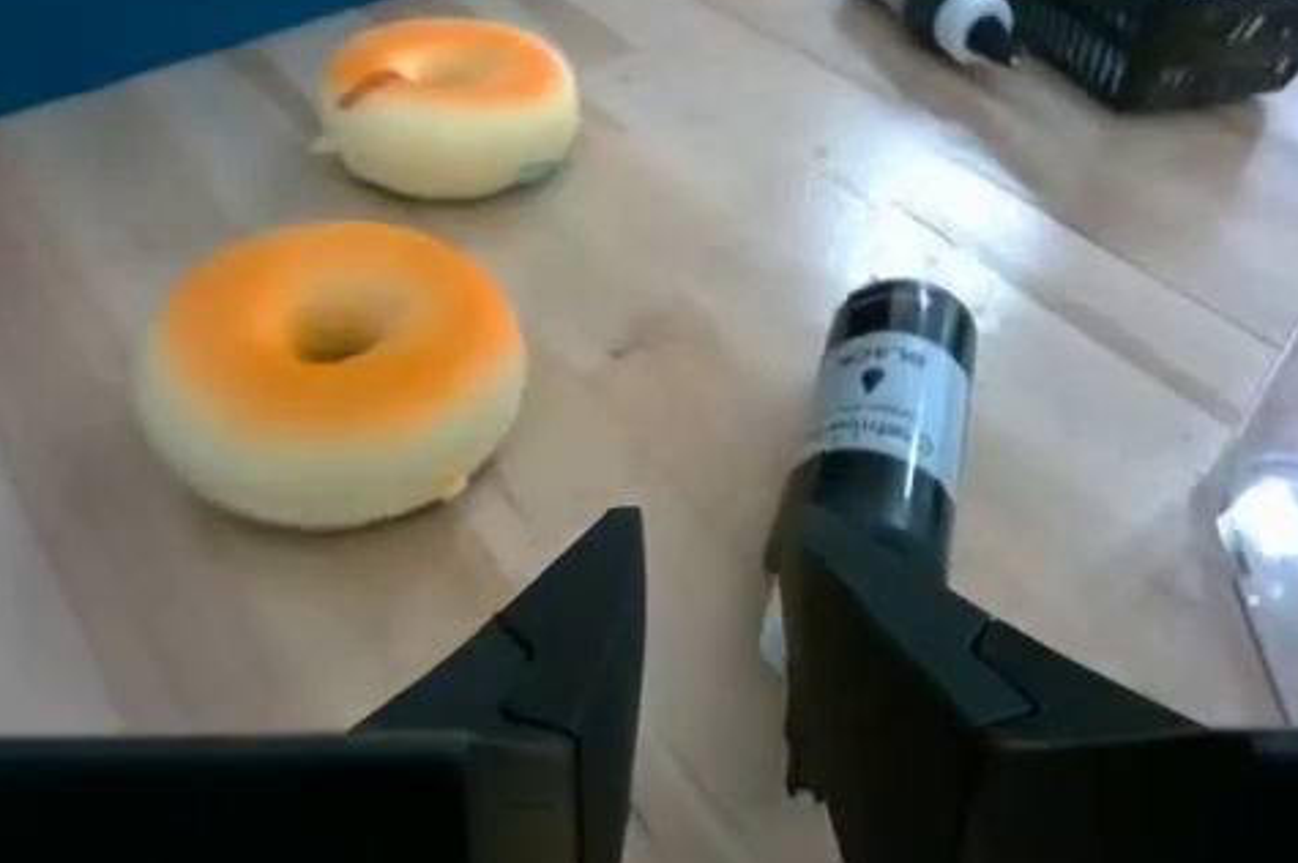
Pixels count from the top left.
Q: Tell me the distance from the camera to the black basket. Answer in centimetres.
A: 31.1 centimetres.
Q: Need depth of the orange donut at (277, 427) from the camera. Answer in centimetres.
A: 17.3 centimetres.
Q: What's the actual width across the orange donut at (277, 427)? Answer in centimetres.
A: 7.8 centimetres.
